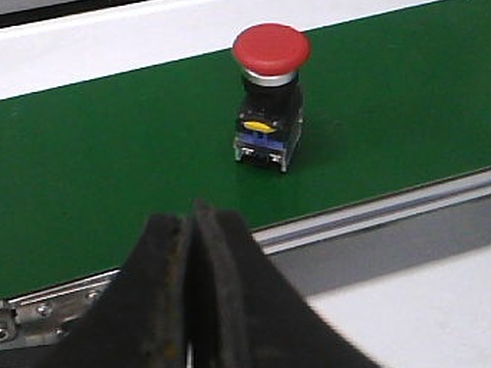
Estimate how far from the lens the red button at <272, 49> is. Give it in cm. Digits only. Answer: 33.4
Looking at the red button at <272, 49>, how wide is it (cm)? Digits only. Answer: 3.7
